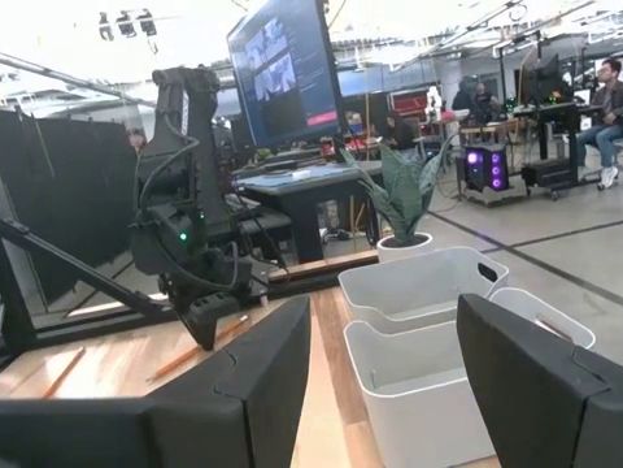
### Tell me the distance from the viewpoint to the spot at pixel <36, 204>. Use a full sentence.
The z-distance from the camera to the spot at pixel <36, 204> is 12.1 feet.

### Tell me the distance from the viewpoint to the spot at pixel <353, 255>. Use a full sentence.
The z-distance from the camera to the spot at pixel <353, 255> is 2.9 feet.

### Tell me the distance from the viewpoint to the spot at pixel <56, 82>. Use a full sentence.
The z-distance from the camera to the spot at pixel <56, 82> is 13.4 feet.

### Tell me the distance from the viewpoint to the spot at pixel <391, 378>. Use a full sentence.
The z-distance from the camera to the spot at pixel <391, 378> is 1.5 feet.

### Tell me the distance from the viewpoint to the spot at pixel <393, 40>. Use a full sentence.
The z-distance from the camera to the spot at pixel <393, 40> is 15.7 feet.

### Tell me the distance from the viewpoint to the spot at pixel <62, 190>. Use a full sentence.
The z-distance from the camera to the spot at pixel <62, 190> is 12.7 feet.

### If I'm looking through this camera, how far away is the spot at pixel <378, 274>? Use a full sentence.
The camera depth at the spot at pixel <378, 274> is 1.9 feet.

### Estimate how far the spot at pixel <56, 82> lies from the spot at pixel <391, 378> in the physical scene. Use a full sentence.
The spot at pixel <56, 82> lies at a distance from the spot at pixel <391, 378> of about 15.2 feet.

